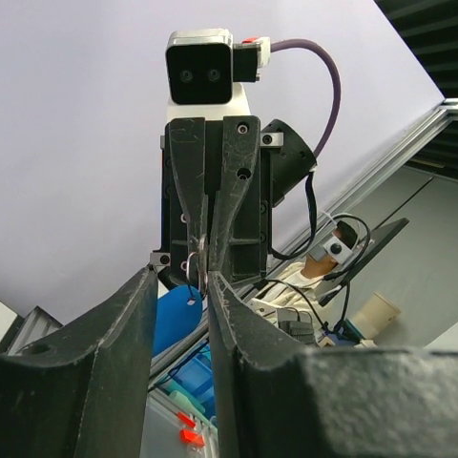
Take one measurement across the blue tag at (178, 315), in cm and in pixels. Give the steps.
True size ≈ 2.2 cm
Edge pixels: (176, 343), (181, 285)
Size in the image = √((181 - 176)² + (343 - 285)²) = 58 px
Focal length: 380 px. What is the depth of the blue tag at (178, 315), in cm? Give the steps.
Depth = focal length × true size / size in the image = 380 × 2.2 / 58 = 14.4 cm
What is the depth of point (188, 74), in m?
0.238
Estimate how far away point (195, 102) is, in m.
0.252
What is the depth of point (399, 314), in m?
2.803
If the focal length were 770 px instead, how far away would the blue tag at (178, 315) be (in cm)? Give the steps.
Depth = focal length × true size / size in the image = 770 × 2.2 / 58 = 29.2 cm
